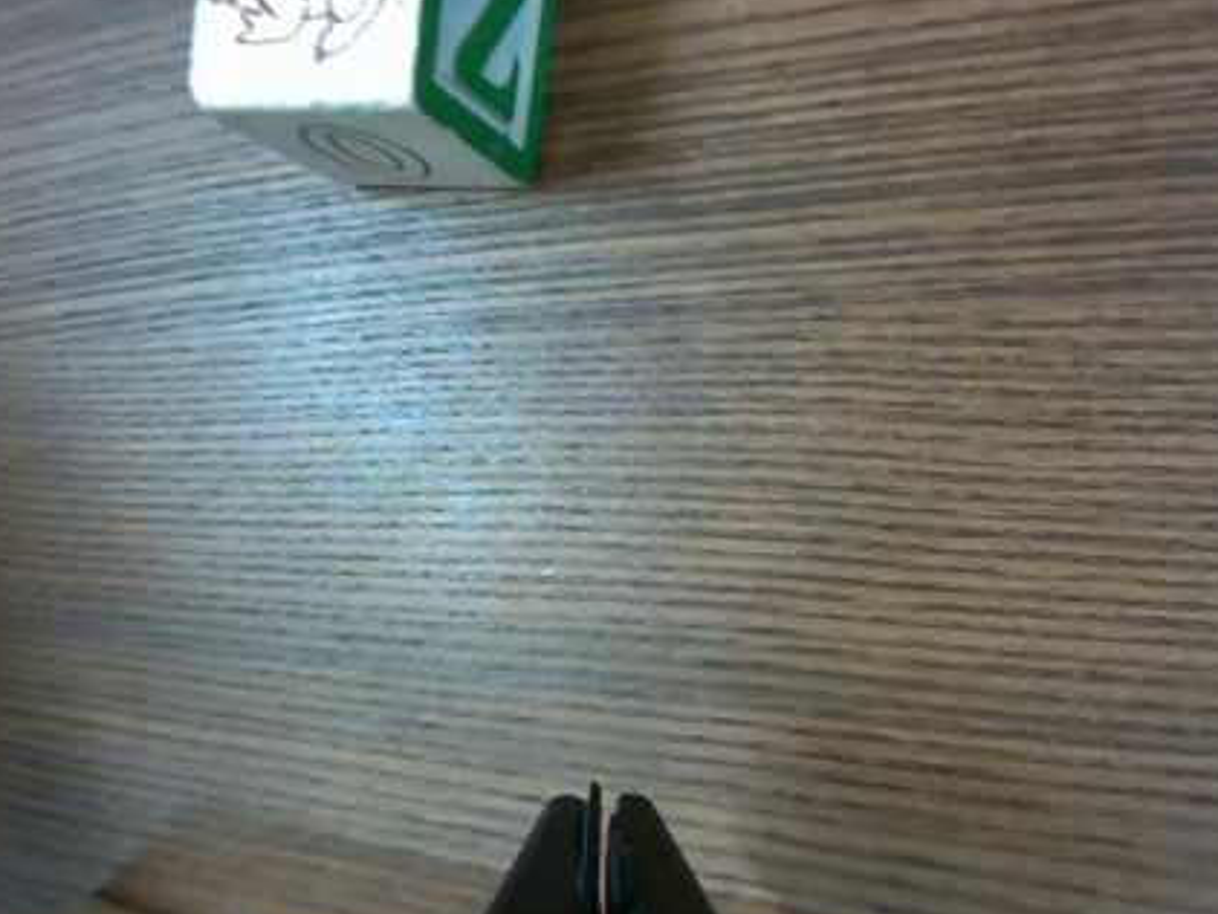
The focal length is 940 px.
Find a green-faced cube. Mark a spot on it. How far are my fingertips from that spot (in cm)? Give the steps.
Where the fingertips would meet: at (599, 840), depth ≈ 9.5 cm
Green-faced cube: at (374, 73), depth ≈ 9.7 cm
Ahead = object depth − fingertip depth = 9.7 − 9.5 = 0.2 cm
Right of the fingertips ≈ -2.3 cm
Down from the fingertips ≈ -7.9 cm
Distance = √(ahead² + right² + down²) = √(0.2² + (-2.3)² + (-7.9)²) = 8.2 cm
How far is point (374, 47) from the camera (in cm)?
9.7
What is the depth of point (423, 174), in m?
0.122
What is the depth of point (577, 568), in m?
0.123
